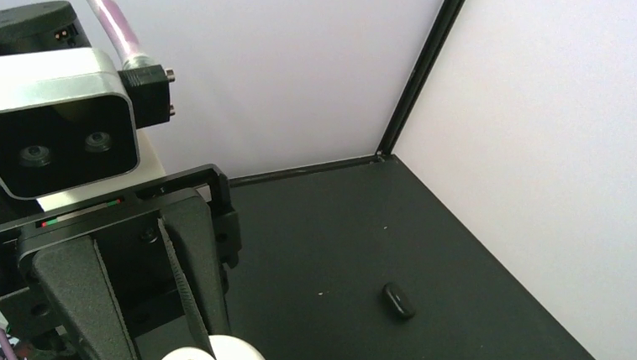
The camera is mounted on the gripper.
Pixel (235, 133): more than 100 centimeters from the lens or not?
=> No
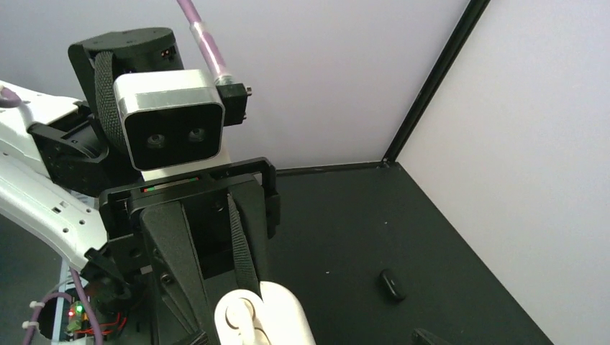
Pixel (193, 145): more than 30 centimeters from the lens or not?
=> No
